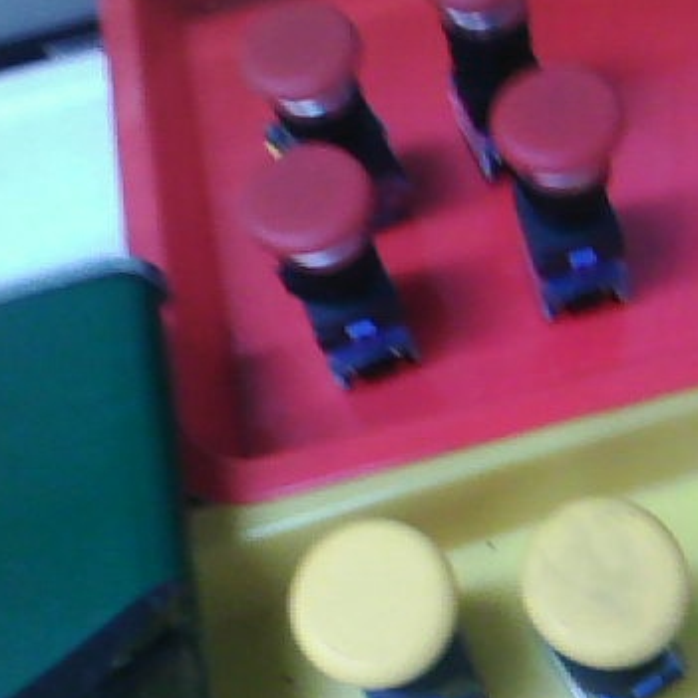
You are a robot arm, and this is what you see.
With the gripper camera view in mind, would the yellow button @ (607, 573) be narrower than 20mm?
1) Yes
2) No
2
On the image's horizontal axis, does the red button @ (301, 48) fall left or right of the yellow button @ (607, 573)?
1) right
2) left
2
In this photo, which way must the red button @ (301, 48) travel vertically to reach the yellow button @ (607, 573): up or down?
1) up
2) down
2
